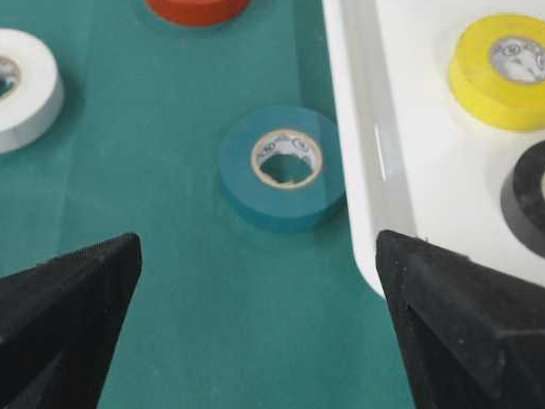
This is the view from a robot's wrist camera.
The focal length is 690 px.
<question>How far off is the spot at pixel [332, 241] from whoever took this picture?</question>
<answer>349 millimetres.</answer>
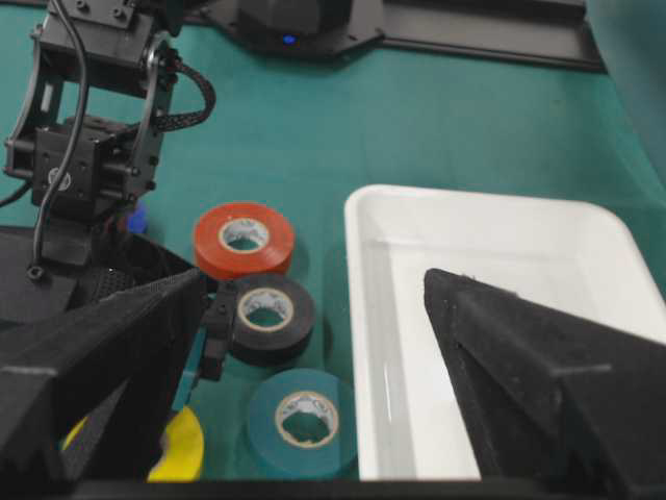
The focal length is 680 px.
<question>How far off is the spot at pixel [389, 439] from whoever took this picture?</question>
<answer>397 millimetres.</answer>
